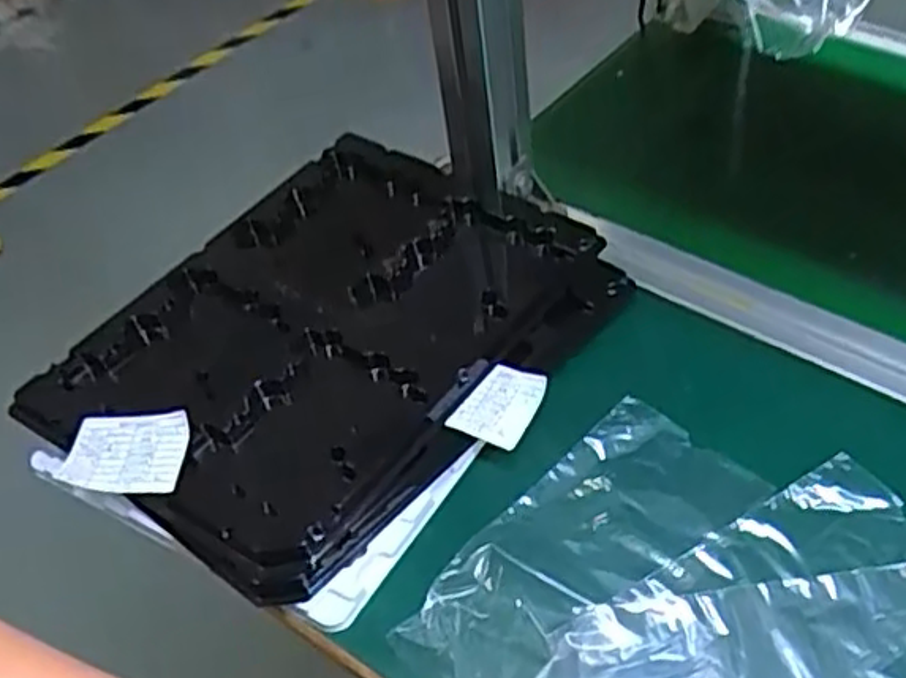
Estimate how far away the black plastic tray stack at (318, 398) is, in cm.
54.8
